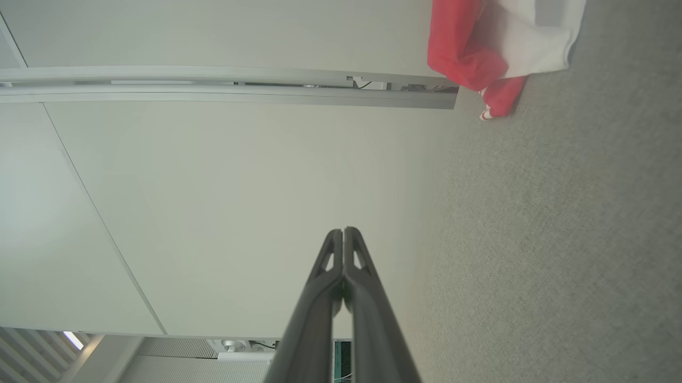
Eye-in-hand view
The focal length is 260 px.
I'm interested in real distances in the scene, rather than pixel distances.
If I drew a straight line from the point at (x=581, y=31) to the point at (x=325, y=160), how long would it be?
Straight line: 0.57 m.
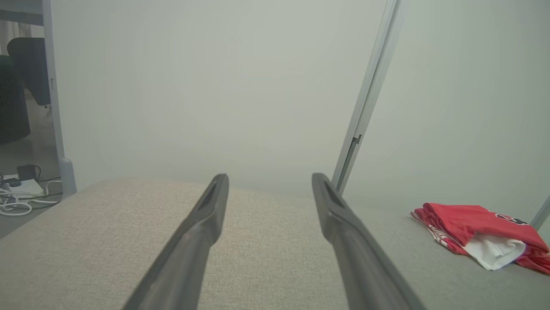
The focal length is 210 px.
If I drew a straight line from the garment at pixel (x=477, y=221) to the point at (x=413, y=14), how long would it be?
Straight line: 0.62 m.
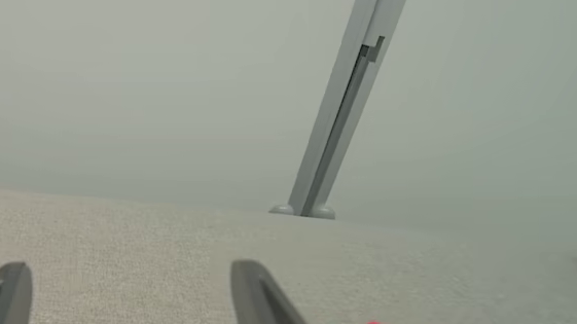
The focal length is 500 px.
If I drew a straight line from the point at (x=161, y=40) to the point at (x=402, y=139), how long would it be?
Straight line: 0.39 m.
